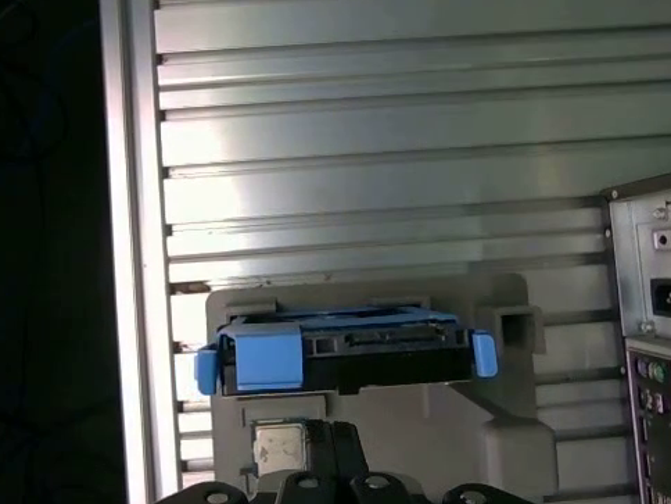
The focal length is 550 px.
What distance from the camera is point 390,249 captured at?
38.2 centimetres

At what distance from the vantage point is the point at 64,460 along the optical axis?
1135 millimetres

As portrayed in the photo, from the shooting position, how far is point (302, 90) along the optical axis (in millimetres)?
379

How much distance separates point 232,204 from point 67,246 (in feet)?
3.04

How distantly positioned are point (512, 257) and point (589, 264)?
0.06 meters

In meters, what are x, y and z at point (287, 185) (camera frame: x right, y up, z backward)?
(-0.033, 0.046, -0.376)

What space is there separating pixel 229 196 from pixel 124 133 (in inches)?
3.32

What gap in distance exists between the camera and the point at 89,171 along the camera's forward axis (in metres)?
1.16

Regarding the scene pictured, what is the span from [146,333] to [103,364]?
880mm

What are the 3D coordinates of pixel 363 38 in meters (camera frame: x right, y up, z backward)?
(0.020, 0.150, -0.384)

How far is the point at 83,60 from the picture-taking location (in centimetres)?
116.2

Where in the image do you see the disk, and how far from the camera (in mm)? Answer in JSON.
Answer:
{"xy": [334, 356], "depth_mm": 220}

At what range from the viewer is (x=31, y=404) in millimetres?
1128

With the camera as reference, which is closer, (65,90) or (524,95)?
(524,95)

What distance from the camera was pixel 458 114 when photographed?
0.39 metres

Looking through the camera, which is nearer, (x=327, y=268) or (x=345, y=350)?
(x=345, y=350)

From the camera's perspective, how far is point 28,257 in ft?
3.72

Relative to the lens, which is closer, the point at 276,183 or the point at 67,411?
the point at 276,183
